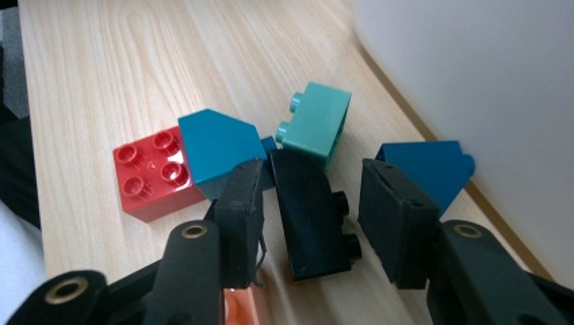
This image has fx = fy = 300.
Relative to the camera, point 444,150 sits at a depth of 0.11 m.
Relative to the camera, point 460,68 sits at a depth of 0.10 m.
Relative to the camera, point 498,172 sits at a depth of 0.11 m.
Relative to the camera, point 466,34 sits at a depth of 0.09 m.
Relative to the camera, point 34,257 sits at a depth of 0.16 m.
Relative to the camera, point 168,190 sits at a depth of 0.12 m.
